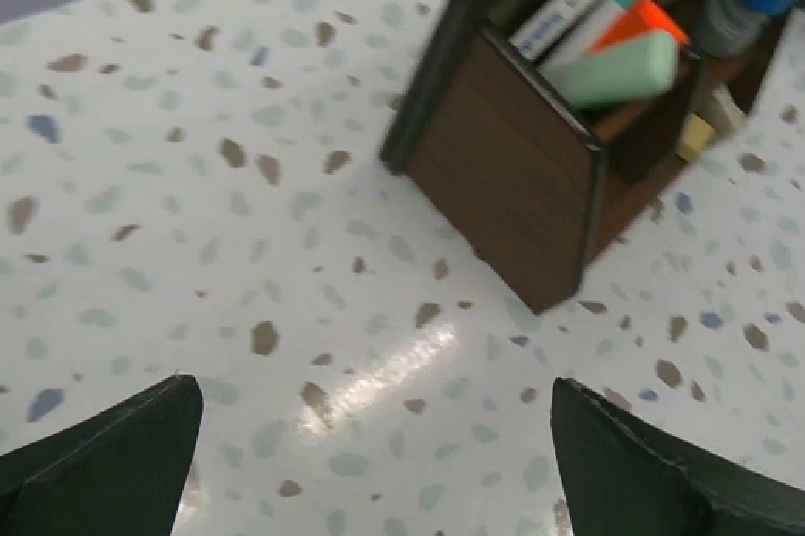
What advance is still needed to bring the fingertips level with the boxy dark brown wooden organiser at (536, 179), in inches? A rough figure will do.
6 in
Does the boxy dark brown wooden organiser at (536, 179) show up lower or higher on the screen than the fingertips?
higher
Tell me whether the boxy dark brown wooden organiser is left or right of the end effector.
right
